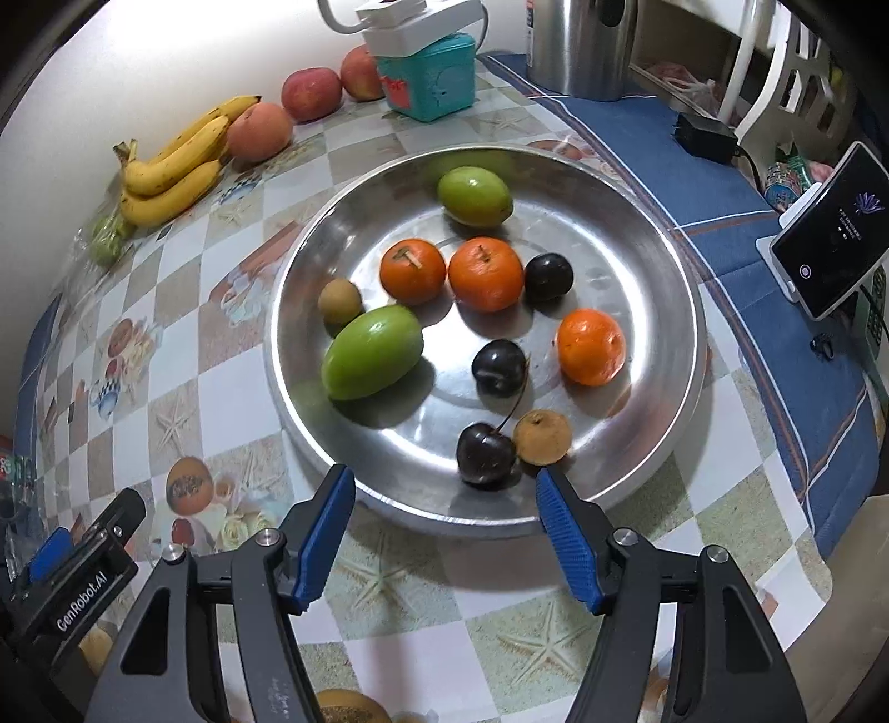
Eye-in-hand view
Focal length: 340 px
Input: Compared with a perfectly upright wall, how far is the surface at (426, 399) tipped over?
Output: 88 deg.
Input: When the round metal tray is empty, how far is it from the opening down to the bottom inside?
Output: 0.032 m.
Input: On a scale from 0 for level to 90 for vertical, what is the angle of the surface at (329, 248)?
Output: 56 deg.
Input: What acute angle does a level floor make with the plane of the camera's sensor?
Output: 22 deg.
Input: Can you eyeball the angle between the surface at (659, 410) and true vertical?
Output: 24 deg.
